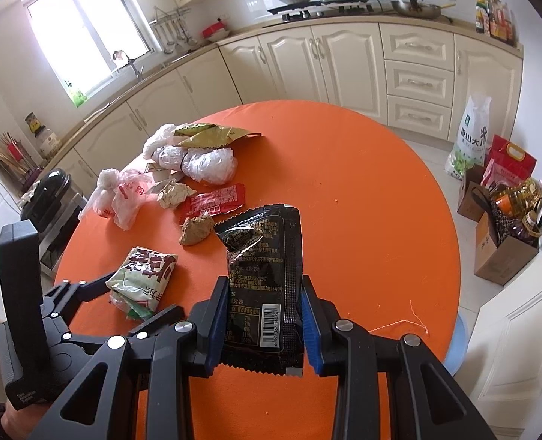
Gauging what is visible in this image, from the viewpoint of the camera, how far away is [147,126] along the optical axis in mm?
1194

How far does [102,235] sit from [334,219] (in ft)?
1.02

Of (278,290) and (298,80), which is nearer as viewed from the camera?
(278,290)

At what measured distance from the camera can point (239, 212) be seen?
215 mm

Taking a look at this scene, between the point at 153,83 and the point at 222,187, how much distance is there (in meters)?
1.35

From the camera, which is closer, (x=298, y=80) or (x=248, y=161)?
(x=248, y=161)

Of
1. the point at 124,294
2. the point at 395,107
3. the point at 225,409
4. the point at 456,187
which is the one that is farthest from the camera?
the point at 395,107

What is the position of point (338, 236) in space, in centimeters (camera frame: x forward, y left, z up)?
(16.9, -5.1, -1.2)

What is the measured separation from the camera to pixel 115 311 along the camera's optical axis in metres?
0.18

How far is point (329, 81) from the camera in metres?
1.18

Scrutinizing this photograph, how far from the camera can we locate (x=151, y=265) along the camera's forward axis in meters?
0.17

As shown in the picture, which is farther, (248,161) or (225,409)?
(248,161)

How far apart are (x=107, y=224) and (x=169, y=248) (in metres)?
0.17

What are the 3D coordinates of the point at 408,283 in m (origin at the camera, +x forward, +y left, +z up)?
(0.128, -0.090, -0.041)

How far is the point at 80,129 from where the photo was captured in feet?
3.46

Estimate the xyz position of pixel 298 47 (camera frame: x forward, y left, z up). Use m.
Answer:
(1.082, -0.172, 1.019)

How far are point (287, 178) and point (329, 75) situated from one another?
4.166 feet

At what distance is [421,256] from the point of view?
0.14 metres

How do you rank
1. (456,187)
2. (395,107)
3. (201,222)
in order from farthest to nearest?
1. (395,107)
2. (456,187)
3. (201,222)

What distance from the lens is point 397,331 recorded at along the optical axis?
0.11m

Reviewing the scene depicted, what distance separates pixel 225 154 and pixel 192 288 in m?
0.14

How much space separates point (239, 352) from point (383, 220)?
0.14 metres

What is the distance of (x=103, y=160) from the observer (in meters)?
1.05
